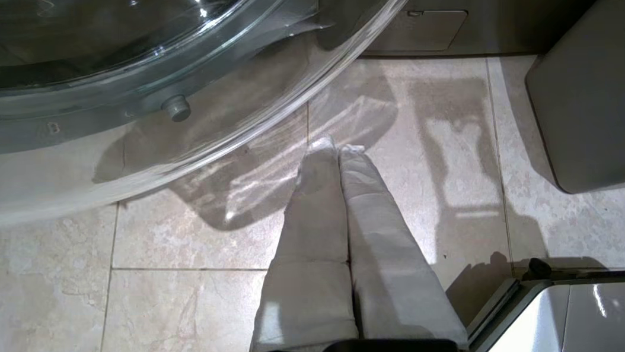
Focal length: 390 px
Compute the depth of the surface at 106,222 in camera coordinates.
Answer: 652 mm
distance camera the surface at 520,307
Answer: 382 mm
Between the surface at 460,180 and the surface at 76,244, what's the distance?
Answer: 665 mm
From this vantage point, how far off is the surface at 76,244?
Answer: 644 mm
